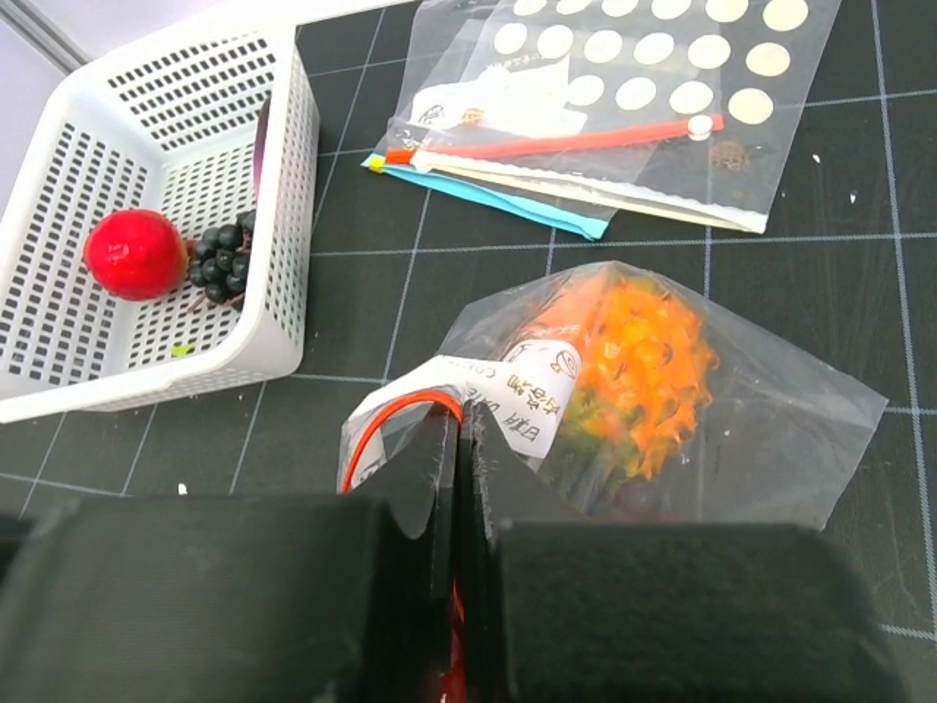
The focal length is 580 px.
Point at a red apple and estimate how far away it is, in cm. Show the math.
Position in the image: (135, 252)
Endpoints: (105, 288), (170, 223)
Size in pixels = √((170 - 105)² + (288 - 223)²) = 92 px
True size ≈ 7.4 cm
Depth = focal length · true size / size in pixels = 580 · 7.4 / 92 = 46.7 cm
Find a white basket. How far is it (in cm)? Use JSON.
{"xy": [148, 128], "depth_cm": 56.8}
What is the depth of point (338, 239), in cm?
48.0
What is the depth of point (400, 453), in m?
0.10
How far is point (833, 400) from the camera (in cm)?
31.3
